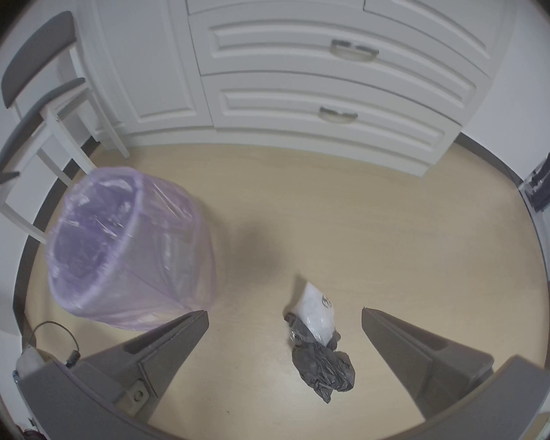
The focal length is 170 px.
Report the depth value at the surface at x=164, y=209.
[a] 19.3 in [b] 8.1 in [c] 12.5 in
[b]
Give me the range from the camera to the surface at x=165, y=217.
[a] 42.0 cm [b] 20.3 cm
[b]
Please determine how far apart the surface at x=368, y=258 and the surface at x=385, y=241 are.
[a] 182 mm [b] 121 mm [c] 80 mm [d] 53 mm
[c]
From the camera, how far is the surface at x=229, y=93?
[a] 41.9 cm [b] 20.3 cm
[a]
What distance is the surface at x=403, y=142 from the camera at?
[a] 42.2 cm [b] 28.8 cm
[a]
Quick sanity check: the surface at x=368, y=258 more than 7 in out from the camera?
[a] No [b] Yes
[b]
